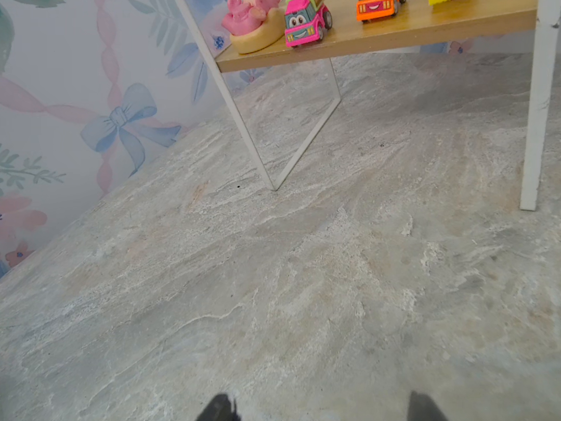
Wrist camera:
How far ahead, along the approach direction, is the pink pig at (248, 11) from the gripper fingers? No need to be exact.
29 cm
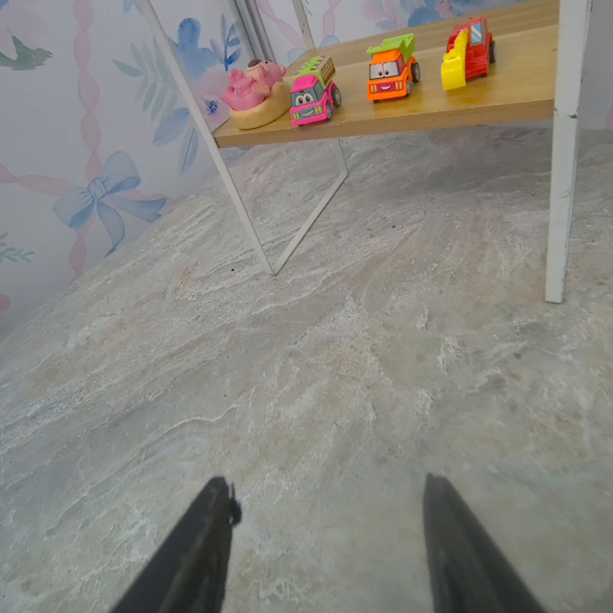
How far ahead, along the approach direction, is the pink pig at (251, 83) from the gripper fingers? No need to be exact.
30 cm
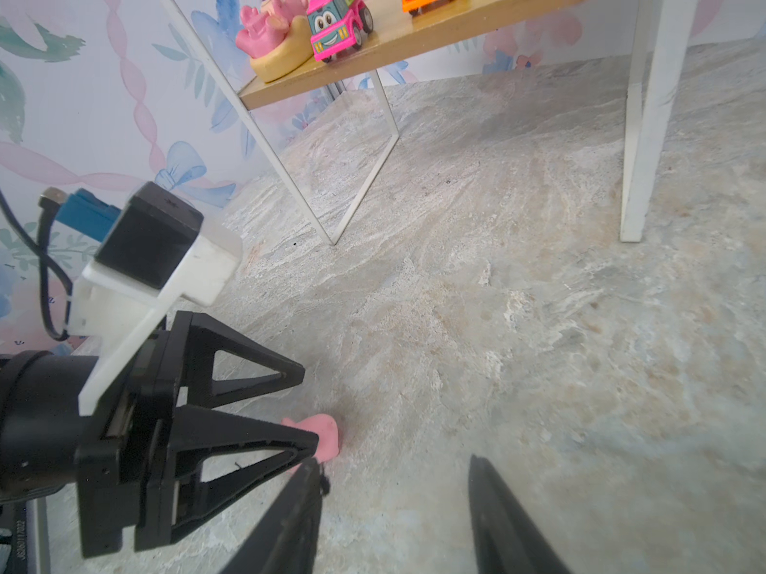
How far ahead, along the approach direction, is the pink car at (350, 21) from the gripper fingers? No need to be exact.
18 cm
